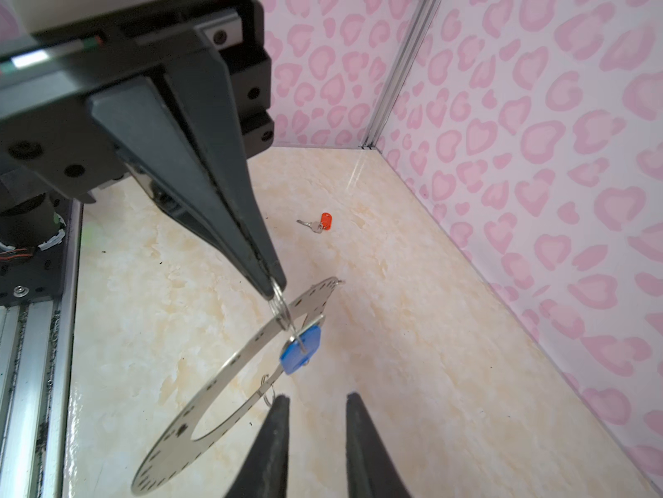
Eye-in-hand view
In this picture, how far from the camera is the red-orange tag at x=323, y=222? Give it in cm.
Approx. 56.5 cm.
distance from camera to the point at x=381, y=384? Give it in cm.
Approx. 39.9 cm.
Of the point at x=301, y=247 and the point at x=114, y=94, which one is farther from the camera?
The point at x=301, y=247.
